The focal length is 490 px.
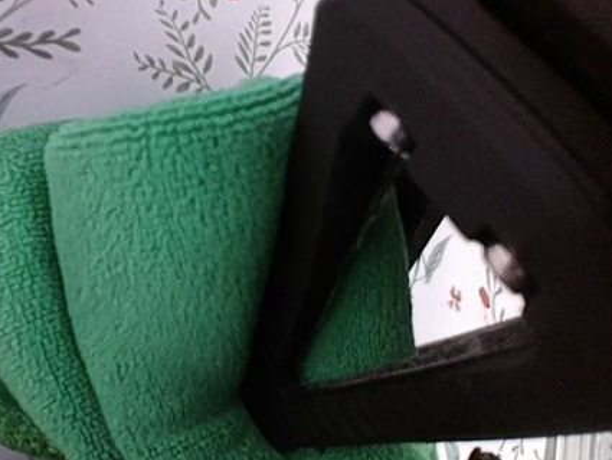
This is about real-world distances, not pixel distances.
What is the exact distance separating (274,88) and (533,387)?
55 millimetres

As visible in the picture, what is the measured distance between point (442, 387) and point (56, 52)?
0.119 meters

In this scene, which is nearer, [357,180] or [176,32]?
[357,180]

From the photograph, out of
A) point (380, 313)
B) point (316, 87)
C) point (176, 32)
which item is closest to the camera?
point (316, 87)

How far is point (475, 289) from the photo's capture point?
0.687 feet

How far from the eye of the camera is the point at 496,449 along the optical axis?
0.636 ft

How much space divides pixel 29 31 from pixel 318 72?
0.302 ft

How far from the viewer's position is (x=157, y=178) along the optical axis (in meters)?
0.067

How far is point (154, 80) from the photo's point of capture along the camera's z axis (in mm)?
131

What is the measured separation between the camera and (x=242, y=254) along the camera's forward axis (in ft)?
0.243

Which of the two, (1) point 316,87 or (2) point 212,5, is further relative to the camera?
(2) point 212,5

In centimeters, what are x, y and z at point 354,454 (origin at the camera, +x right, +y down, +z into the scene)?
(0.9, 4.2, 8.5)

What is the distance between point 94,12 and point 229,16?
4.9 cm

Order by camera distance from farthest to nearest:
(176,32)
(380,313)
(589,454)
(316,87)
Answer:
(589,454) > (176,32) > (380,313) > (316,87)

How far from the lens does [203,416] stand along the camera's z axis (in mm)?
80

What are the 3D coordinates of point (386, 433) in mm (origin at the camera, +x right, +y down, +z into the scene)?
(13, 31, 70)

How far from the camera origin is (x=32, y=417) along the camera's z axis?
0.076 m

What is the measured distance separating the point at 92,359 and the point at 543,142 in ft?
0.236

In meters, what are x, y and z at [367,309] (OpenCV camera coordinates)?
(0.011, 0.014, 0.085)

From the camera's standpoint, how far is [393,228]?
8.6 centimetres

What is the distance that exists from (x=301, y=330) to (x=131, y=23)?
0.342 feet

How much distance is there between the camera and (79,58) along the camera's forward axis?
0.384 ft
